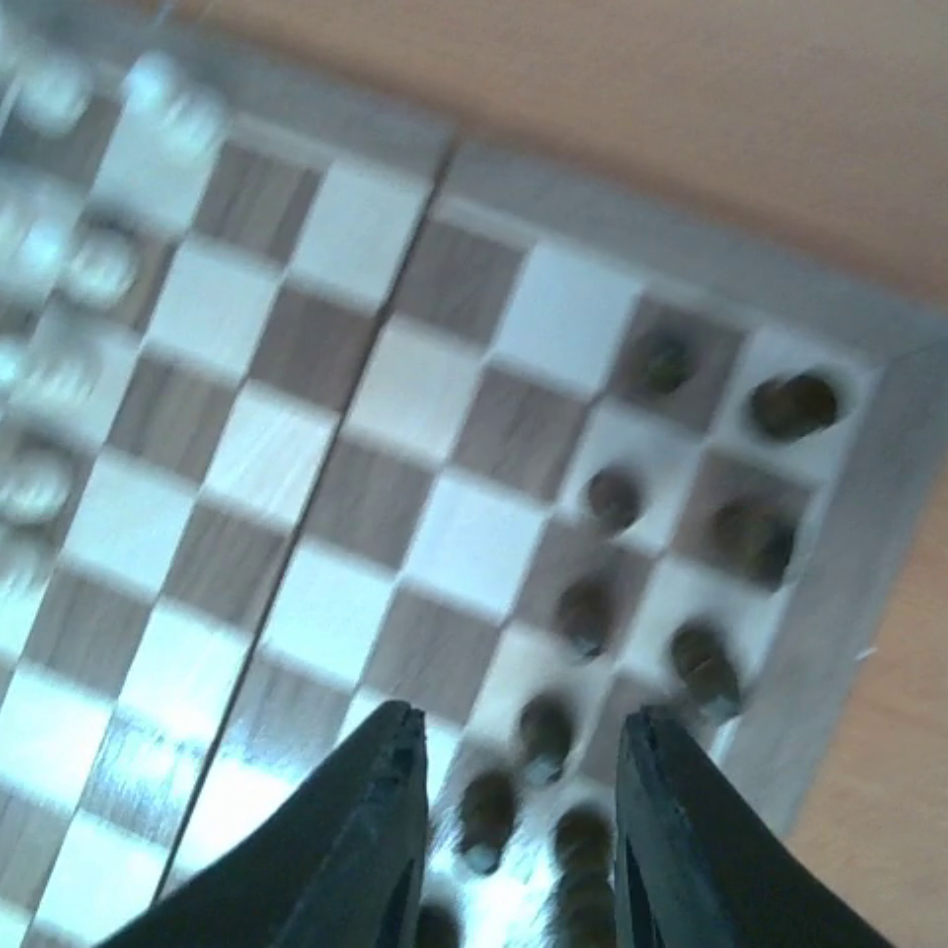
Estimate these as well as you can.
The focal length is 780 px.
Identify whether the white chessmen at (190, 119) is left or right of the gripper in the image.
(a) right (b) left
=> (b) left
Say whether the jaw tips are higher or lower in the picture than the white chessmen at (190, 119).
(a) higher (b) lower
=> (b) lower
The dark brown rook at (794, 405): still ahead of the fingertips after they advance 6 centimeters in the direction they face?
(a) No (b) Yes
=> (b) Yes
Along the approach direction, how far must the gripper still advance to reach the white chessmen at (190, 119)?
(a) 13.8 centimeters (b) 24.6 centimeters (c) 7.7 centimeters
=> (a) 13.8 centimeters
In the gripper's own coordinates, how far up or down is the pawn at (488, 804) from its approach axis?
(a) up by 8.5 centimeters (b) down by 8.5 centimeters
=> (b) down by 8.5 centimeters
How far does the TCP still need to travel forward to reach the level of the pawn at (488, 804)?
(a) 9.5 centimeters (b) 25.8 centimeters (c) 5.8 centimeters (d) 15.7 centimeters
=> (c) 5.8 centimeters
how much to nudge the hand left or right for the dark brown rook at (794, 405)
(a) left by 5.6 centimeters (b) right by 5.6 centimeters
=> (b) right by 5.6 centimeters
